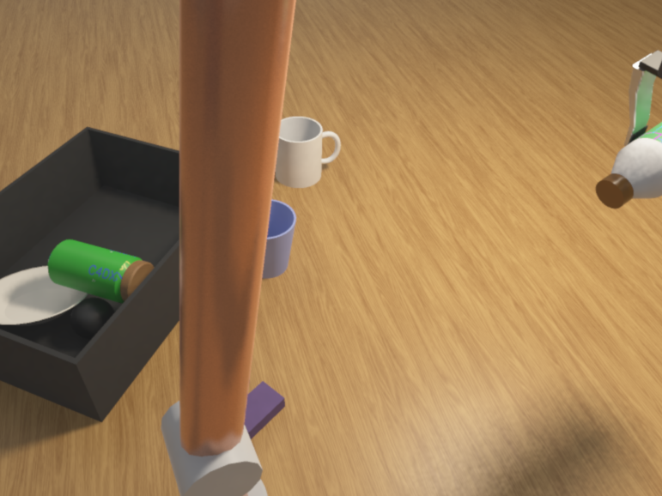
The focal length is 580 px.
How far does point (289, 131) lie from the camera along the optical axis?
1.082 meters

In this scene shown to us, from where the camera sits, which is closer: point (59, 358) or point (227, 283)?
point (227, 283)

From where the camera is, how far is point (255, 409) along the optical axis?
2.336 ft

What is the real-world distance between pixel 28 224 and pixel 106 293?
25.5 cm

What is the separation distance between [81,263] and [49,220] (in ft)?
0.780

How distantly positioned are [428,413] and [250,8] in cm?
59.6

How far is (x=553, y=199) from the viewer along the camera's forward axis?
42.15 inches

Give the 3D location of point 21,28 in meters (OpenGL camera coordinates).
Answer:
(-0.820, 0.582, -1.542)

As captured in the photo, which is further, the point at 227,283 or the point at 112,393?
the point at 112,393

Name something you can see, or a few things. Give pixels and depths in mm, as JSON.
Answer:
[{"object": "mug", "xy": [301, 155], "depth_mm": 1024}, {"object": "bottle", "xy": [640, 169], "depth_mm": 524}, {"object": "plate", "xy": [28, 299], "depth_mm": 824}, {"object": "ball", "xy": [90, 317], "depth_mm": 766}]

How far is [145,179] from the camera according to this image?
100.4 centimetres

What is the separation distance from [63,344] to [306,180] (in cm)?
48.9

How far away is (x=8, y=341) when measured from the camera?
2.168 feet

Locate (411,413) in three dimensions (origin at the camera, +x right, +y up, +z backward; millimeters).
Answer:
(102, -209, -738)

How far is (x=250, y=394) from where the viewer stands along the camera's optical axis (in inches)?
28.64

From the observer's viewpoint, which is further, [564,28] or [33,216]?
[564,28]

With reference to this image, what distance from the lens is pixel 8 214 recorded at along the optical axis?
86.5 centimetres

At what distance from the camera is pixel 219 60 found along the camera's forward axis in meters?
0.274
